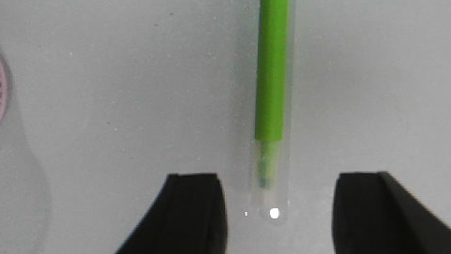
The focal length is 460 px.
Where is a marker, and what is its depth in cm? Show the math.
Position in the image: (274, 30)
Edge pixels: (257, 90), (286, 91)
Size in pixels = sqrt((286 - 257)^2 + (91 - 90)^2) = 29 px
Physical size ≈ 1.6 cm
Distance = focal length * physical size / size in pixels = 460 * 1.6 / 29 = 25.4 cm
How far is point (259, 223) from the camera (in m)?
0.26
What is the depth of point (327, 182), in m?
0.26
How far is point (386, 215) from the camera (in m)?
0.10
